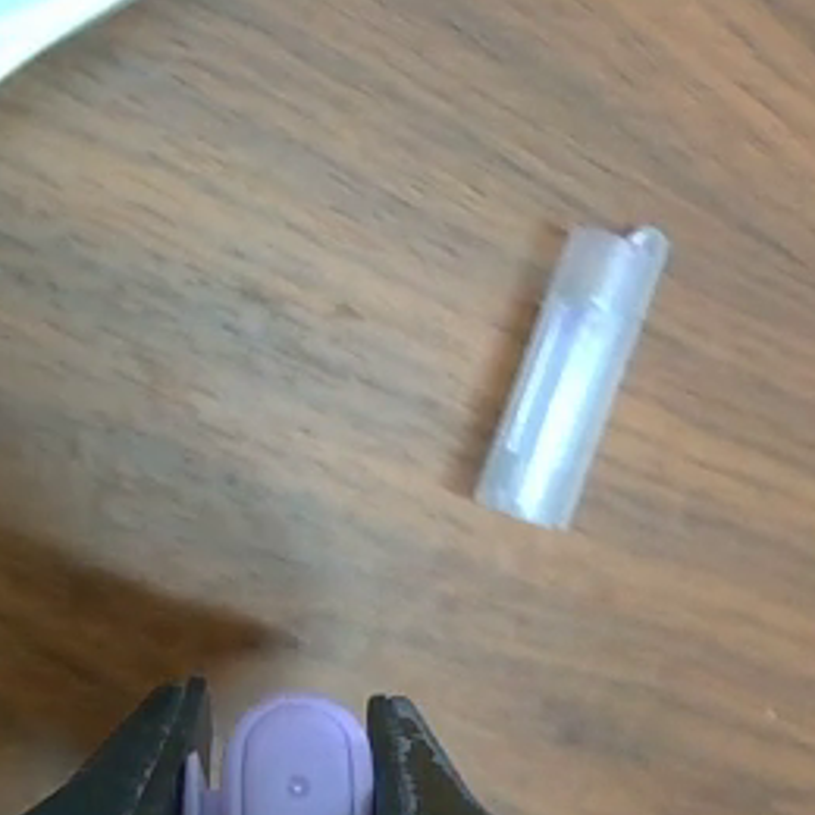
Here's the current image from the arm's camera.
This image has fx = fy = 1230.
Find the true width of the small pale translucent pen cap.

13 mm

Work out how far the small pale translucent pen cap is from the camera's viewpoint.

165 mm

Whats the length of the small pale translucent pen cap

40 mm

